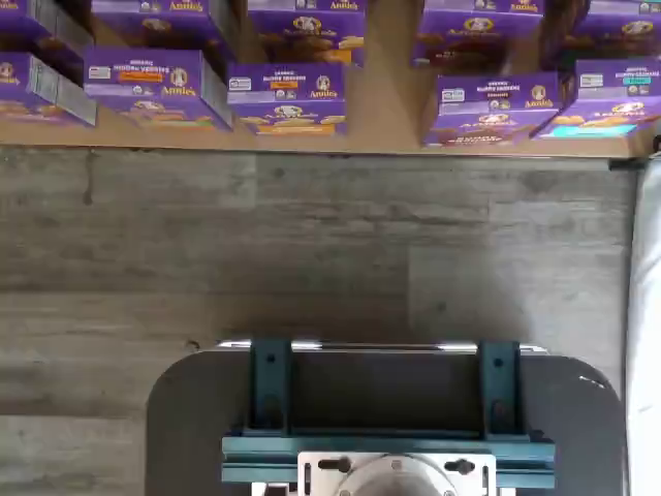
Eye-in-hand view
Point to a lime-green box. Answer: I don't see the lime-green box anywhere in the frame.
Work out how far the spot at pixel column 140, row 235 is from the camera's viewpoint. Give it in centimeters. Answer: It's about 100.4 centimeters away.
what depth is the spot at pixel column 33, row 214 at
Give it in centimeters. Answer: The depth is 100.9 centimeters.
